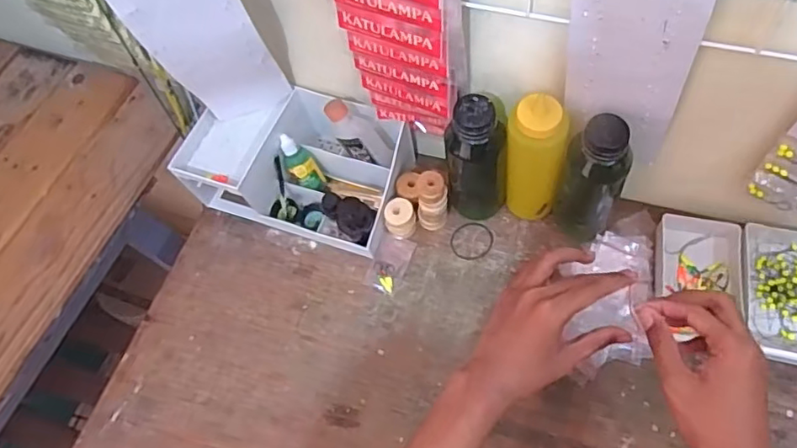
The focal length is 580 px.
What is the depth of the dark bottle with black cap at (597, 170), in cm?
60.0
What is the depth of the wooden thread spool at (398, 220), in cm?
66.7
